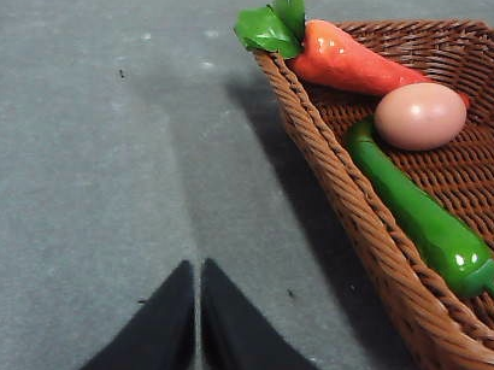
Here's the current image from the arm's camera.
From the viewpoint of this photo, the red-orange carrot is 37.5 cm away.
The real-world width of the pinkish egg is close to 5.7 cm.
From the camera's viewpoint, the farther of the basket and the pinkish egg is the pinkish egg.
The 3D distance between the red-orange carrot located at [353, 64] and the pinkish egg located at [419, 115] comes to 5.8 cm.
In this image, the depth of the green pepper is roughly 26.5 cm.
